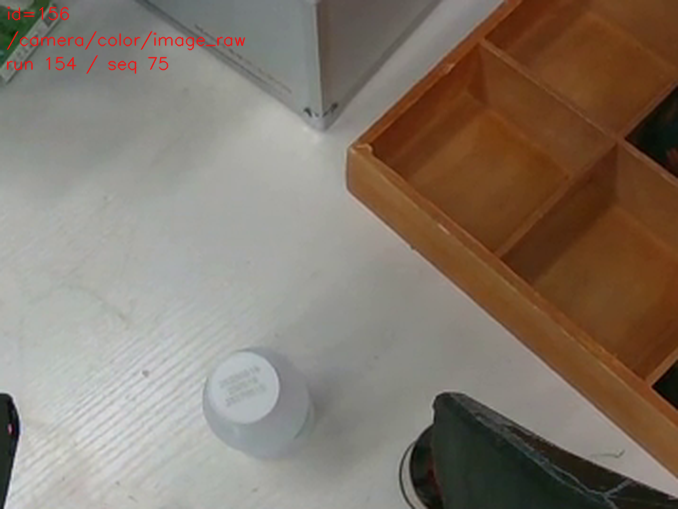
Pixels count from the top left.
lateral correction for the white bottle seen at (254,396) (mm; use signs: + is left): -11
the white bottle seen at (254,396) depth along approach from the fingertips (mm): 77
